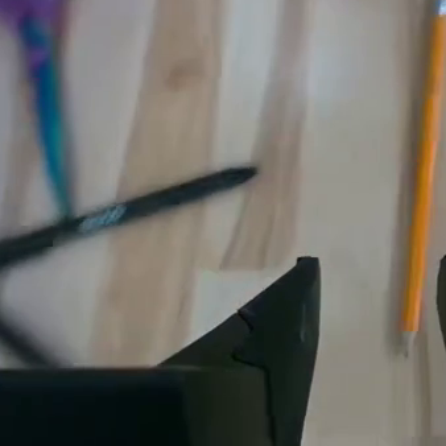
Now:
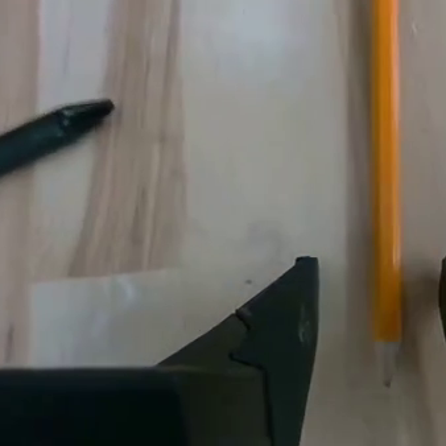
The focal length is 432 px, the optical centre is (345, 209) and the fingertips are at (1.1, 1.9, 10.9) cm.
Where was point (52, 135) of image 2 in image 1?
[219, 183]
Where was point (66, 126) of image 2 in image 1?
[228, 179]
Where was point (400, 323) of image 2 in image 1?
[417, 320]
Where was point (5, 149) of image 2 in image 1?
[191, 188]
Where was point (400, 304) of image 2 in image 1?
[419, 305]
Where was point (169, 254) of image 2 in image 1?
[282, 261]
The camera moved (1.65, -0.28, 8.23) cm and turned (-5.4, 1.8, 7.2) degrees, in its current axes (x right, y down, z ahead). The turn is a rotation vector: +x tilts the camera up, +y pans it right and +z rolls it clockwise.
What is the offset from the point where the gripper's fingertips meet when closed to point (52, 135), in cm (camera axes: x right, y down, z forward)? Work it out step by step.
Same point in image 1: (219, 183)
Lens distortion: small
Corrected for the turn = (219, 183) rotated by (5.4, -1.8, -7.2) degrees = (198, 159)
Disparity in x = 198 − 52 = 146 px
Pixels from centre = 198 − 345 = -147 px
Depth = (focal length × move right − pixels from centre × move ahead) / disparity = (432 × 1.65 − (-147) × 8.23) / 146 = (712.8 − (-1209.81)) / 146 = 1922.61 / 146 = 13.2 cm
Right of the camera ≈ -9.1 cm
Down from the camera ≈ -2.3 cm
Offset = (right, down, depth) − fingertips = (-9.1, -2.3, 13.2) − (1.1, 1.9, 10.9) = (-10.2, -4.2, 2.3) cm
Between the fingers? no
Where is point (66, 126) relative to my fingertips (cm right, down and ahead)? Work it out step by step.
Same point in image 1: (228, 179)
Lens distortion: small
Corrected for the turn = (228, 179) rotated by (5.4, -1.8, -7.2) degrees = (207, 153)
Disparity in x = 207 − 66 = 141 px
Pixels from centre = 207 − 345 = -138 px
Depth = (focal length × move right − pixels from centre × move ahead) / disparity = (432 × 1.65 − (-138) × 8.23) / 141 = (712.8 − (-1135.74)) / 141 = 1848.54 / 141 = 13.1 cm
Right of the camera ≈ -8.6 cm
Down from the camera ≈ -2.6 cm
Offset = (right, down, depth) − fingertips = (-8.6, -2.6, 13.1) − (1.1, 1.9, 10.9) = (-9.7, -4.5, 2.2) cm
Between the fingers? no
